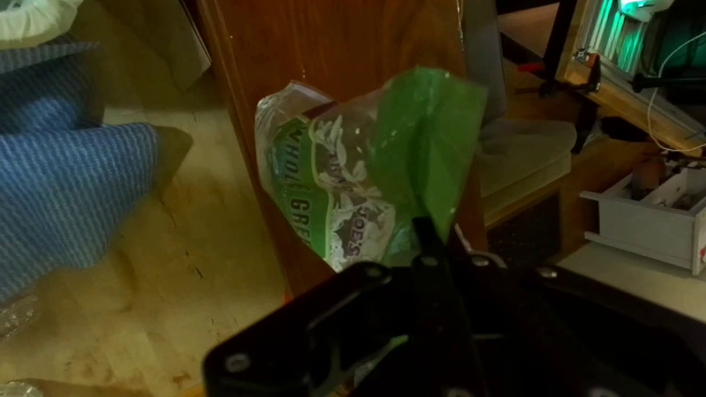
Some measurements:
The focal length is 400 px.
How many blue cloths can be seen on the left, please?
Just one
How far is the surface at column 659, row 57 from where the picture was taken? No need to be exact. Tell me briefly.
Depth: 1.1 meters.
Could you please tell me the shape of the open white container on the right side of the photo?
It is rectangular, like an open box.
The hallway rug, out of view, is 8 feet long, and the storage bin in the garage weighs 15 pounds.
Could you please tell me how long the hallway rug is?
The hallway rug is 8 feet long.
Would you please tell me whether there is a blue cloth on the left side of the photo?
Yes, there is a blue cloth on the left side.
